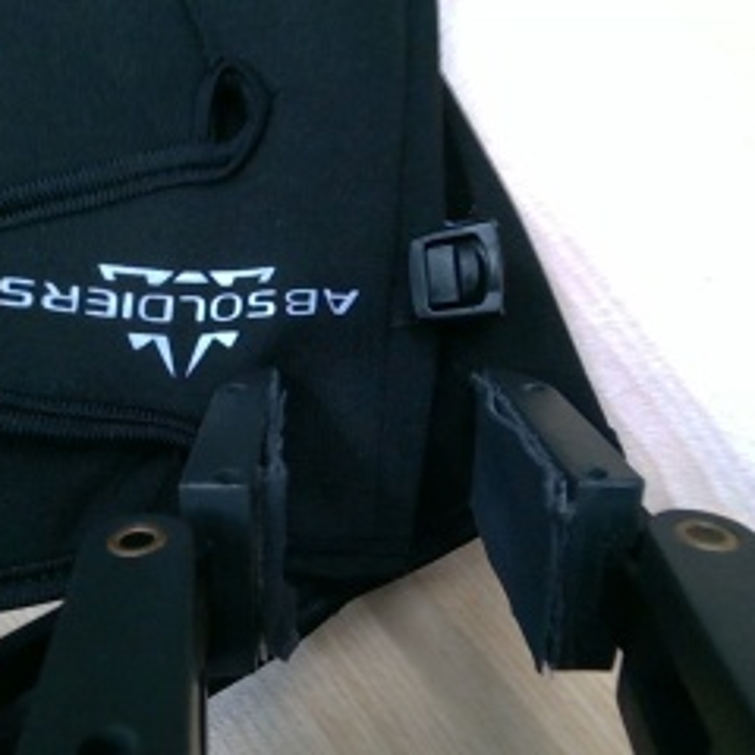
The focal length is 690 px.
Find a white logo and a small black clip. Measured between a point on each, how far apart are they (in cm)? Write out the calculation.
White logo: pixel (152, 297), depth ≈ 9.6 cm
Small black clip: pixel (457, 275), depth ≈ 9.5 cm
Difference in the image plane ≈ 4.3 cm
Depth difference = 9.6 - 9.5 = 0.1 cm
Straight-line distance = √(difference in the image plane² + depth difference²) = √(4.3² + 0.1²) = 4.3 cm
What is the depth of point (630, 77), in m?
0.13
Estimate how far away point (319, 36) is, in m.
0.10
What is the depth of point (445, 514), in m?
0.10
